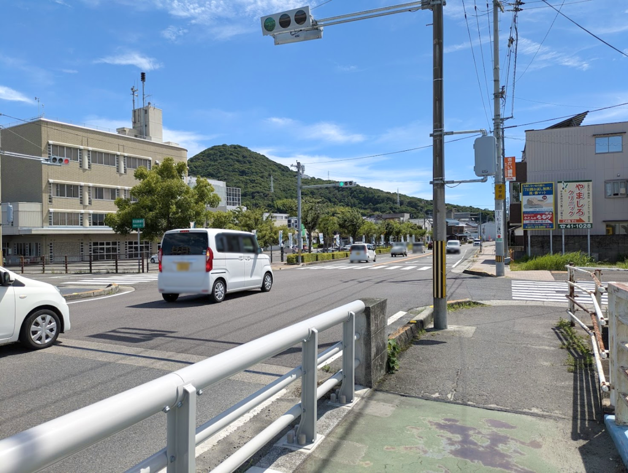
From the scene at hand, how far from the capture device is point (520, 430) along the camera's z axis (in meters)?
3.92

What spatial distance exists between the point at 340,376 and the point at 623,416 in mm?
2352

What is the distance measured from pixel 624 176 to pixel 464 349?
1203 inches

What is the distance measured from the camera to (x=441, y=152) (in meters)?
7.86

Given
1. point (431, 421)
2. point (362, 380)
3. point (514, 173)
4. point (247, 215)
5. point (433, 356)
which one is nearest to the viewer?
point (431, 421)

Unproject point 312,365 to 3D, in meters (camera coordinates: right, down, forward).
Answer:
(-0.01, 0.99, 3.55)

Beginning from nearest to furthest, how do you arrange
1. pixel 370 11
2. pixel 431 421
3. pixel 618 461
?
1. pixel 618 461
2. pixel 431 421
3. pixel 370 11

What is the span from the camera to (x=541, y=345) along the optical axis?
695cm

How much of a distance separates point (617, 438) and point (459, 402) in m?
1.37

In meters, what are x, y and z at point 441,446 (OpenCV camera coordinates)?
(0.98, 1.62, 3.57)

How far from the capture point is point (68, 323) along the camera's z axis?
7.33 metres

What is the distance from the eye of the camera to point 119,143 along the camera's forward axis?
174 ft

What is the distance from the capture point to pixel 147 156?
56281 mm

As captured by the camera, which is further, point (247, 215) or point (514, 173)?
point (247, 215)

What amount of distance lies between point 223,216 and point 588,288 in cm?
3444

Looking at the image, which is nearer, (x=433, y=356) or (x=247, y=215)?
(x=433, y=356)

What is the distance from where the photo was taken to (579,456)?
138 inches

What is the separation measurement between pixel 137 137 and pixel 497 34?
49.4 m

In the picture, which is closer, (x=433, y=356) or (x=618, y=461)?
(x=618, y=461)

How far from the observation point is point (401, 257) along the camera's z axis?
51094mm

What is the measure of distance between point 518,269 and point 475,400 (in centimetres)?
2227

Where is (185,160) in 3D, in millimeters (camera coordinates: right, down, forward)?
(-16952, -10034, 61156)

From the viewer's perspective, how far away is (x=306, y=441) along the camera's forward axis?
3.55m
